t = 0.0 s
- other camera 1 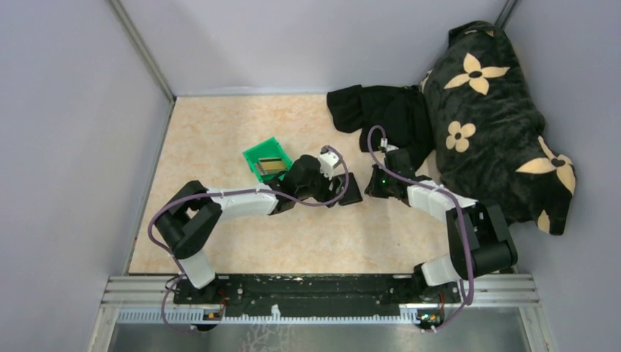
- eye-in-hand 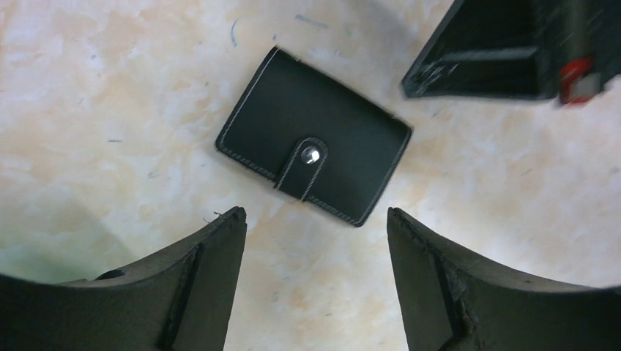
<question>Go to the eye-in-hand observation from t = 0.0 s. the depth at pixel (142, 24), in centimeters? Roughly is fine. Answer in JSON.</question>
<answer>{"result_cm": 20}</answer>
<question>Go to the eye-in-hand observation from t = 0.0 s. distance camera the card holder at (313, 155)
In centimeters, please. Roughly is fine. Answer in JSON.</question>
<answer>{"result_cm": 19}</answer>
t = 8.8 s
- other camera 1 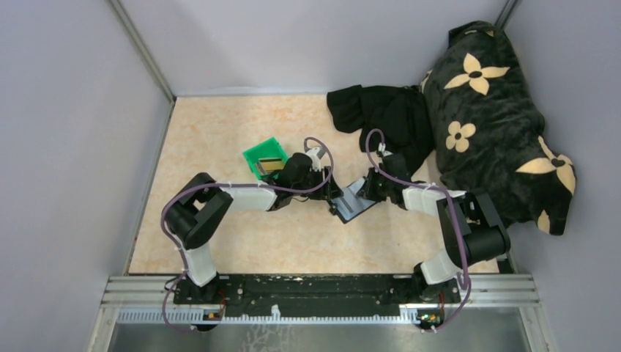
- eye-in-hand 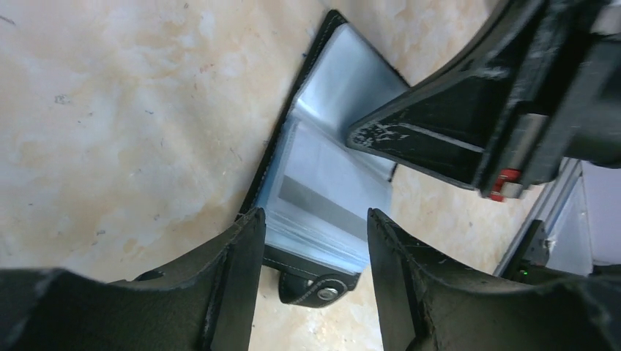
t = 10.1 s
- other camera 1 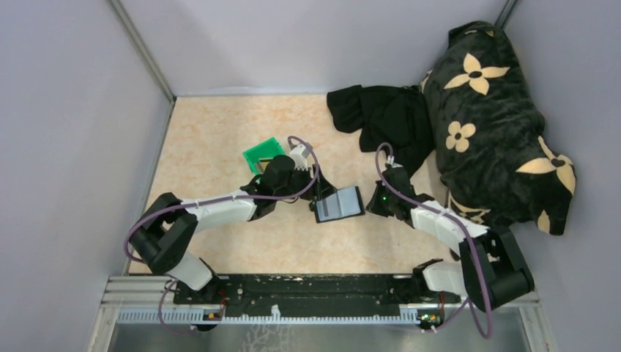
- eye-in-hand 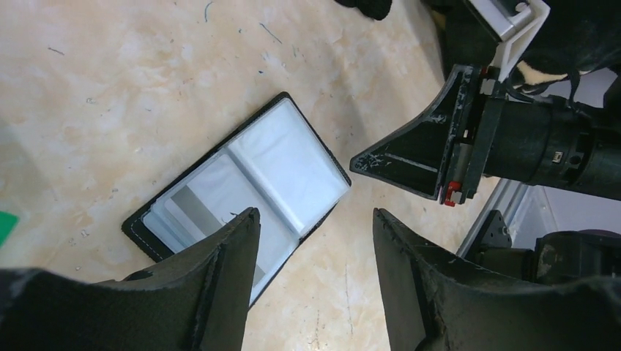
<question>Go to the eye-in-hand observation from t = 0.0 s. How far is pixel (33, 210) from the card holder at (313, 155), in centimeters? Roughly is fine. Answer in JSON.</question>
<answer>{"result_cm": 17}</answer>
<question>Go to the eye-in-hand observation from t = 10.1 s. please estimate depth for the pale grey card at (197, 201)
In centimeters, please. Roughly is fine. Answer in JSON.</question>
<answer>{"result_cm": 21}</answer>
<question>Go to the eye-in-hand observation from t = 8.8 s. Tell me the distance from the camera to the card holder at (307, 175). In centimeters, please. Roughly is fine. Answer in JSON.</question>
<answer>{"result_cm": 17}</answer>
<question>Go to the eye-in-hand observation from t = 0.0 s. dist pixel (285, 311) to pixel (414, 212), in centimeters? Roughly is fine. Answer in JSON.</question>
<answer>{"result_cm": 11}</answer>
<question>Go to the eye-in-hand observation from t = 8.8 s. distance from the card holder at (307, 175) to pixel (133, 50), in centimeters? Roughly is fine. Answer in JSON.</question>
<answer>{"result_cm": 10}</answer>
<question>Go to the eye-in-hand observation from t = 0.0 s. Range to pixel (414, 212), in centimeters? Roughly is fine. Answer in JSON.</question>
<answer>{"result_cm": 22}</answer>
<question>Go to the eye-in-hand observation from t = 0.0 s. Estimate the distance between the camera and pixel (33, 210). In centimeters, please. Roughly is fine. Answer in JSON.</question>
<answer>{"result_cm": 18}</answer>
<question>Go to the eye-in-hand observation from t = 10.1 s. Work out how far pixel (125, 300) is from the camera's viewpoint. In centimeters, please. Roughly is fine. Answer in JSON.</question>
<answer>{"result_cm": 4}</answer>
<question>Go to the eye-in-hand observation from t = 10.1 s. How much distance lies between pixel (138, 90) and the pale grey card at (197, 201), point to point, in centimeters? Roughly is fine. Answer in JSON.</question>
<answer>{"result_cm": 8}</answer>
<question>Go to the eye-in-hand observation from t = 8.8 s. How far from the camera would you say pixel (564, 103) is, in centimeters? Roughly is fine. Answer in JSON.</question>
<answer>{"result_cm": 13}</answer>
